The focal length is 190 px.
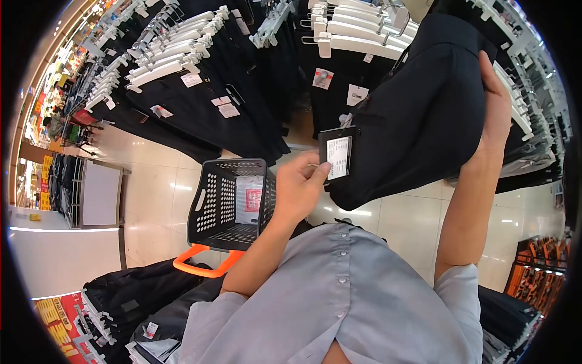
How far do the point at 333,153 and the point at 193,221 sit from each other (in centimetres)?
85.5

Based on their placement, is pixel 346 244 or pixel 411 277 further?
pixel 346 244

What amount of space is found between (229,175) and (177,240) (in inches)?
37.83

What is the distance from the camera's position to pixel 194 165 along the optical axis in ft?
5.067

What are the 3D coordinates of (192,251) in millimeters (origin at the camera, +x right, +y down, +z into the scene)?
(-433, 298, 692)

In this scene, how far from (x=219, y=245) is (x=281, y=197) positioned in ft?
2.395

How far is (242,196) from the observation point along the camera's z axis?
4.467 ft

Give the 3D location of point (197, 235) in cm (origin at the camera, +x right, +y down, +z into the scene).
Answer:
(-49.5, 27.5, 85.5)

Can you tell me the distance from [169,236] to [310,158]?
6.182ft

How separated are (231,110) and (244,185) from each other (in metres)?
0.875

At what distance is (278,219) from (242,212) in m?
1.100

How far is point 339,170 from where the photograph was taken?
29.9cm

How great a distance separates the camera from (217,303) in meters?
0.257

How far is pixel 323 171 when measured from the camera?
272 millimetres

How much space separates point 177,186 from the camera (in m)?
1.541

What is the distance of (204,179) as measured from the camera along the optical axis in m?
0.957

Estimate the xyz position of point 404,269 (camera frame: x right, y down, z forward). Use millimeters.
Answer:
(189, 145, 247)

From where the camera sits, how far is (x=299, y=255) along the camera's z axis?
1.133 feet

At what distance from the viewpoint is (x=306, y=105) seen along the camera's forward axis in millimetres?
1323
